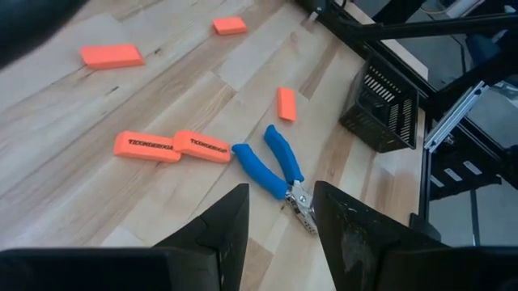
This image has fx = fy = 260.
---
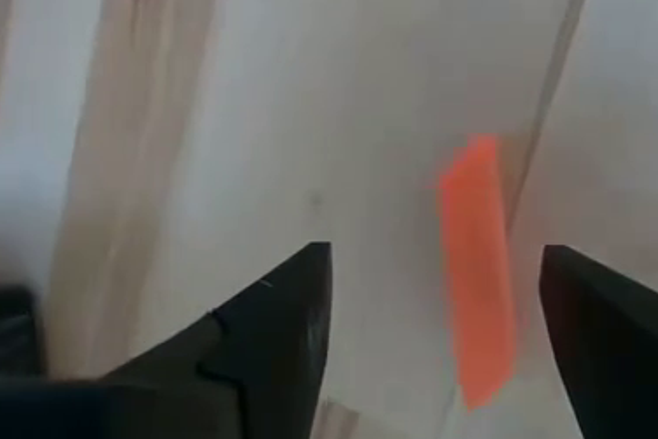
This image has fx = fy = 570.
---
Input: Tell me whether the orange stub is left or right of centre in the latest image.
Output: right
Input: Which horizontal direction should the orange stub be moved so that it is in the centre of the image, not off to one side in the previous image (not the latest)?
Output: right
